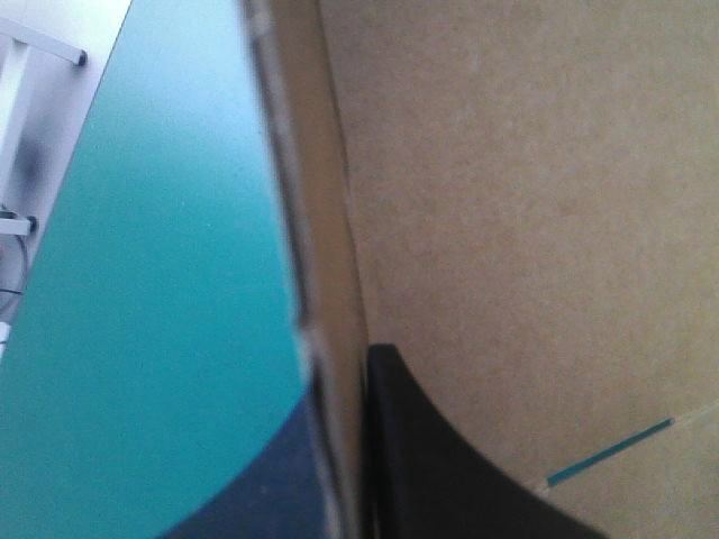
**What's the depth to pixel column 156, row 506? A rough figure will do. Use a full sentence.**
The depth of pixel column 156, row 506 is 423 millimetres.

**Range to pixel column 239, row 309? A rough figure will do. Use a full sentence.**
Relative to the camera, pixel column 239, row 309 sits at a depth of 395 millimetres.

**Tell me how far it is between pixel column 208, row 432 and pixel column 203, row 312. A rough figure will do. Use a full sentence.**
distance from pixel column 208, row 432 to pixel column 203, row 312 is roughly 86 millimetres

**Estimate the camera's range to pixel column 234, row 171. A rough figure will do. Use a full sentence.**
The distance from the camera to pixel column 234, row 171 is 405 millimetres.

